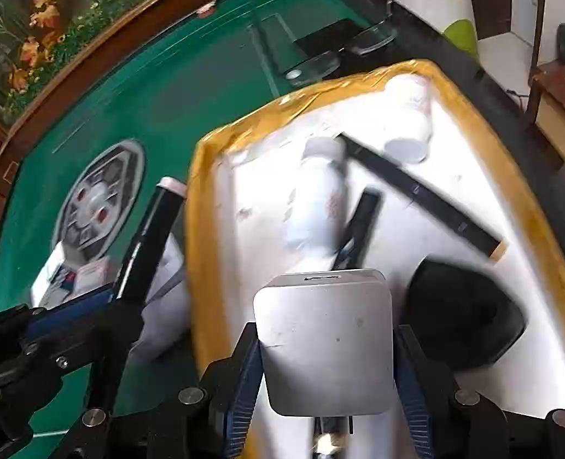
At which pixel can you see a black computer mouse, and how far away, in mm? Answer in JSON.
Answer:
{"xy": [462, 317], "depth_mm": 144}

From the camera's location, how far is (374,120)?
0.24 m

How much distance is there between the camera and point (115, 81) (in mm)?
570

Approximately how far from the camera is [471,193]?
0.621 feet

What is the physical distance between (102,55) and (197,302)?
1355mm

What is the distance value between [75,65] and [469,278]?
148.7 cm

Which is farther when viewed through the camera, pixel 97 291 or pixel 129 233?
pixel 129 233

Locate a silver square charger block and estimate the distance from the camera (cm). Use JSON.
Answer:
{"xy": [326, 341], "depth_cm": 10.1}

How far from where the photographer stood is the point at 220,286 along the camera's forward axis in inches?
8.26

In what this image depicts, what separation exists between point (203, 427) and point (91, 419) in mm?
30

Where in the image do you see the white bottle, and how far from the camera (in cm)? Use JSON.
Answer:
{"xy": [320, 202], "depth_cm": 19.9}

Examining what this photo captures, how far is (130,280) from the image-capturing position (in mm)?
127

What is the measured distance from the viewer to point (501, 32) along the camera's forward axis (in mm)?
1184

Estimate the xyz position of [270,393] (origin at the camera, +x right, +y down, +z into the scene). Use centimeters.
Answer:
(-0.5, 5.6, 10.6)

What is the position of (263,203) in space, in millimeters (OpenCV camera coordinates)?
(-14, -19, 252)

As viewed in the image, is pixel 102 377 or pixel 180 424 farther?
pixel 102 377

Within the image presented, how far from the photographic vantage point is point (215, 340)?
0.18 m

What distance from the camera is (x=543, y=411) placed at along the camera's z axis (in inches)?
4.60

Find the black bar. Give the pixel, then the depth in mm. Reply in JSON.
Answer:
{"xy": [430, 196], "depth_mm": 189}

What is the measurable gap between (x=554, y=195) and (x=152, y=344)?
29.1cm

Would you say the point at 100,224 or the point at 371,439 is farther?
the point at 100,224
